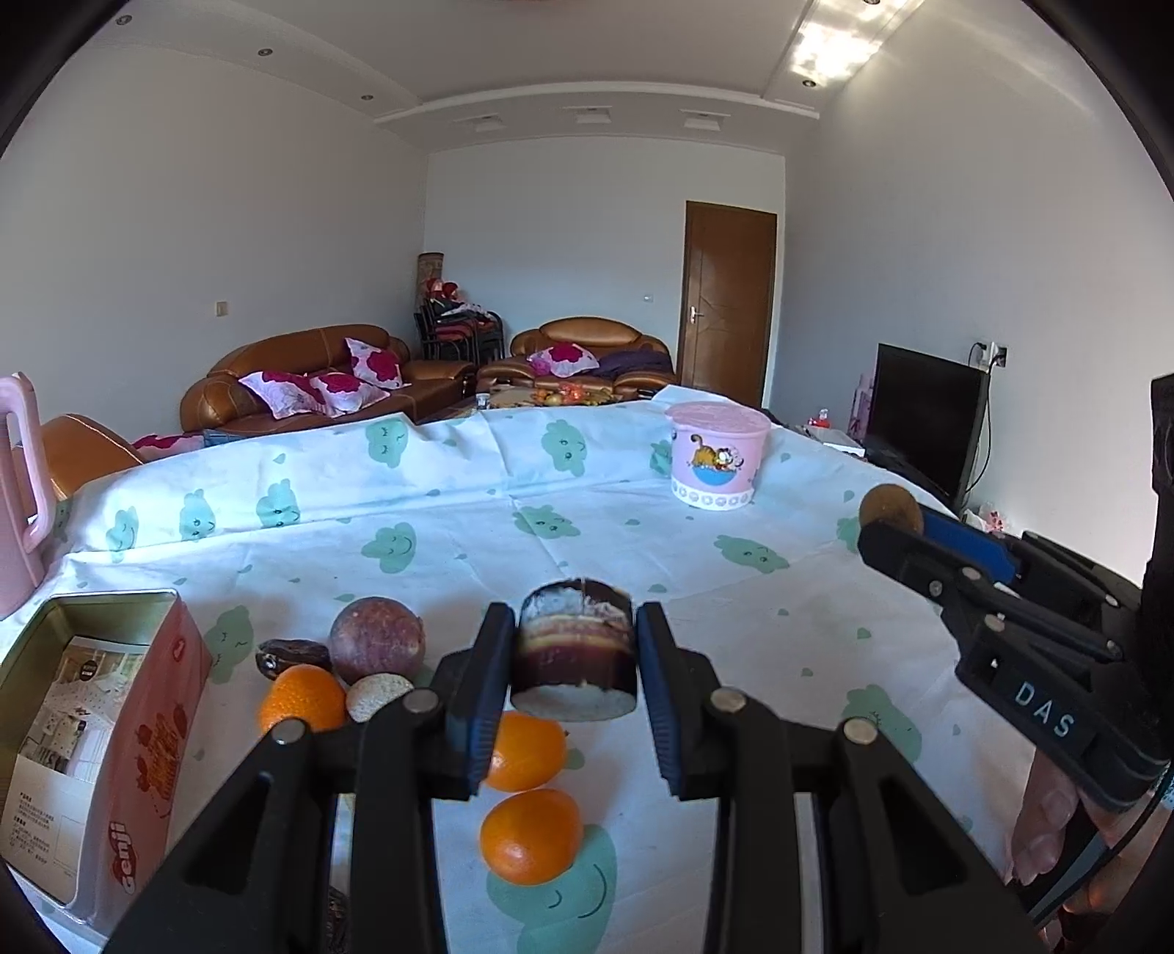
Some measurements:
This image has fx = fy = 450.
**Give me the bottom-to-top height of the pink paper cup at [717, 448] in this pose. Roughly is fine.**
80 mm

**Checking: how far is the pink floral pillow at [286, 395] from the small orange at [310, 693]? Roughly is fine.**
2237 mm

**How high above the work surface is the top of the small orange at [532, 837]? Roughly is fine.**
31 mm

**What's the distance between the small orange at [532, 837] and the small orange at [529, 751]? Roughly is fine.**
39 mm

